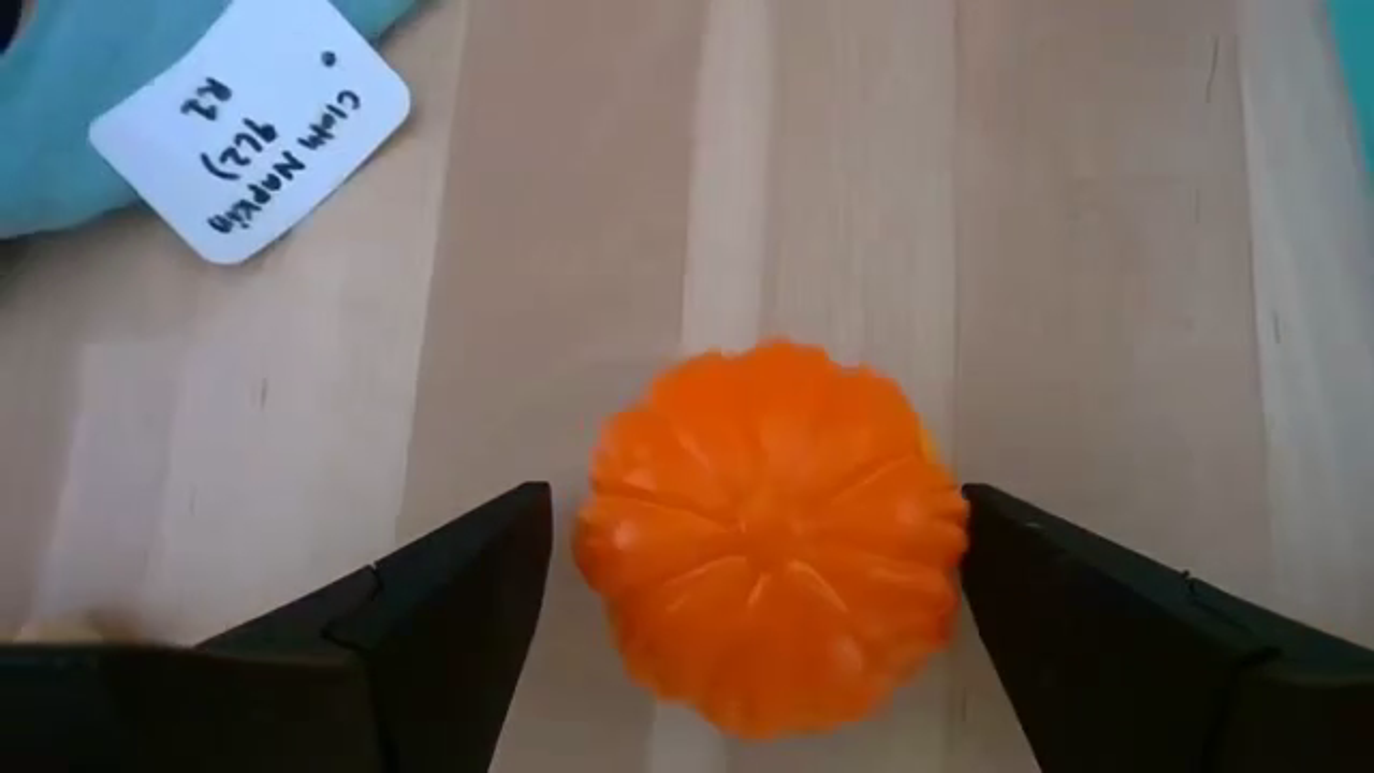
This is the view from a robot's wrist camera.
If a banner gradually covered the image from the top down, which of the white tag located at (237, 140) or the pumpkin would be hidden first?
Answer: the white tag
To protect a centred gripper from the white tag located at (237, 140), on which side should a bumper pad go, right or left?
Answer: left
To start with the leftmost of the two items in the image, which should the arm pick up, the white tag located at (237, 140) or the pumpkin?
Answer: the white tag
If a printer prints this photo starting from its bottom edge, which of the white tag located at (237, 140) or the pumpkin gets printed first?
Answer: the pumpkin
